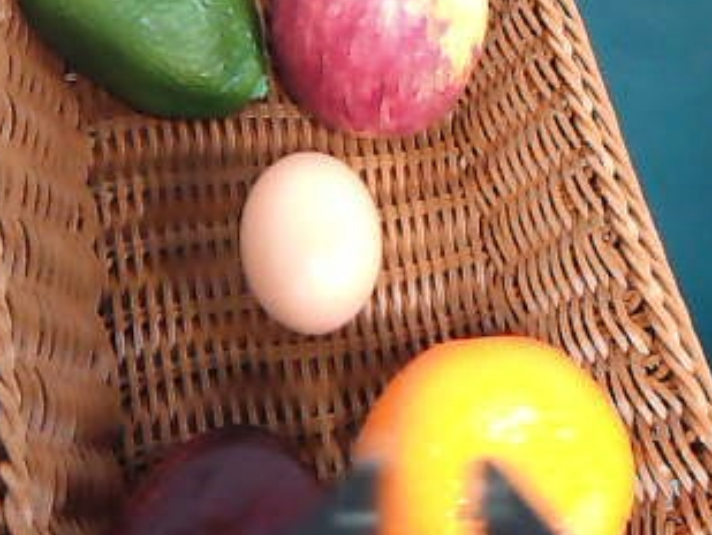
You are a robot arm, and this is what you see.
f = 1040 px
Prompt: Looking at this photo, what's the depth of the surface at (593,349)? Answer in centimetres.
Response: ~32 centimetres

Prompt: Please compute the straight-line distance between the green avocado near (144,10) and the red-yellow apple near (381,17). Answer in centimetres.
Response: ~7 centimetres

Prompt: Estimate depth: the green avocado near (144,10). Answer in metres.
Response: ~0.32 metres

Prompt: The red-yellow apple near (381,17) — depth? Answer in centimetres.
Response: ~31 centimetres

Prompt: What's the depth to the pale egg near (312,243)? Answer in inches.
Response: ~12 inches

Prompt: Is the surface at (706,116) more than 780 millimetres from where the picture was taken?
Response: no

